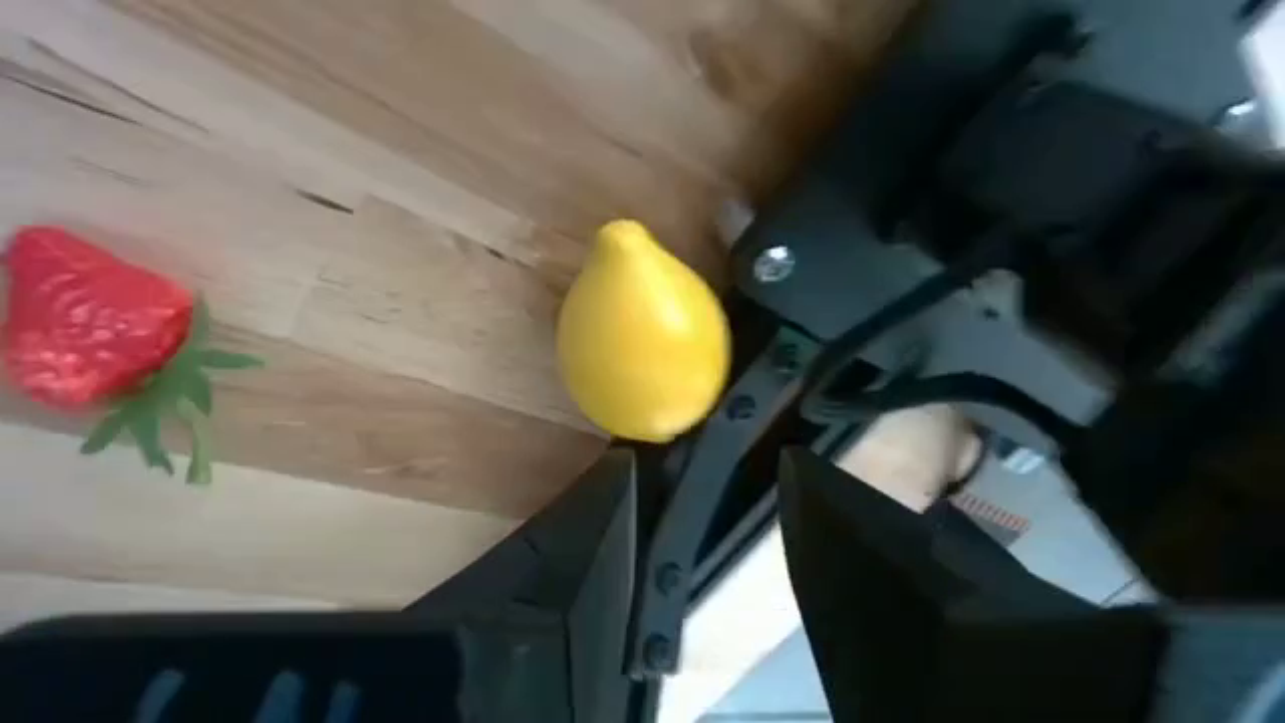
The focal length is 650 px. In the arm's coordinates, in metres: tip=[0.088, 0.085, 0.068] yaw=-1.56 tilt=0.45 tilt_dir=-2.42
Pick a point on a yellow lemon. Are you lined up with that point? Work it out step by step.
Yellow lemon: pixel (643, 356)
Spot straight below the gripper: (627, 293)
Gap right in the image ≈ 0.003 m
Gap up in the image ≈ -0.015 m
Image right, in the arm's axes = (cos(yaw), sin(yaw)) = (cos(-1.56), sin(-1.56)) = (0.011, -1.000)
Image up, in the arm's axes = (-sin(yaw), cos(yaw)) = (1.000, 0.011)
Move = gap right × image right + gap up × image up = 0.003 × (0.011, -1.000) + (-0.015) × (1.000, 0.011) = (-0.015, -0.003) m
New position = tip + move = (0.088, 0.085) + (-0.015, -0.003) = (0.073, 0.082) m
Distance to move = √((-0.015)² + (-0.003)²) = 0.015 m
Lined up (within 0.02 m)? 0.015 < 0.02, so yes
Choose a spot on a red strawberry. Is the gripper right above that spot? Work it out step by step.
Red strawberry: pixel (91, 324)
Spot straight below the gripper: (627, 293)
Gap right in the image ≈ -0.111 m
Gap up in the image ≈ 0.004 m
Image right, in the arm's axes = (cos(yaw), sin(yaw)) = (cos(-1.56), sin(-1.56)) = (0.011, -1.000)
Image up, in the arm's axes = (-sin(yaw), cos(yaw)) = (1.000, 0.011)
Move = gap right × image right + gap up × image up = -0.111 × (0.011, -1.000) + 0.004 × (1.000, 0.011) = (0.003, 0.111) m
New position = tip + move = (0.088, 0.085) + (0.003, 0.111) = (0.091, 0.196) m
Distance to move = √(0.003² + 0.111²) = 0.111 m
Lined up (within 0.02 m)? 0.111 ≥ 0.02, so no
